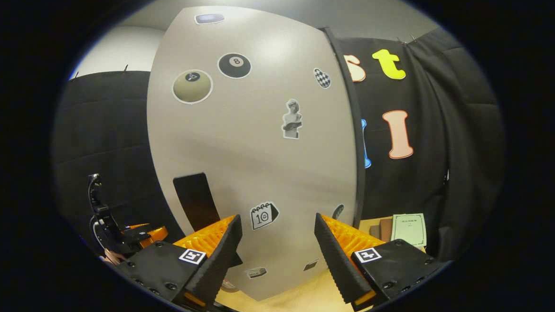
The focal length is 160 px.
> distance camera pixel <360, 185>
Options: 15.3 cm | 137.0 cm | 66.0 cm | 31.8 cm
31.8 cm
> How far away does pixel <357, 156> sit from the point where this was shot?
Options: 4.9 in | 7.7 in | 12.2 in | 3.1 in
12.2 in
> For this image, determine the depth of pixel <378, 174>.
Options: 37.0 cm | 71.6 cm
71.6 cm
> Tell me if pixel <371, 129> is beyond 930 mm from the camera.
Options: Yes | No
No
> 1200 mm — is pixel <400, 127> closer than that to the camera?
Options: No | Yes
Yes
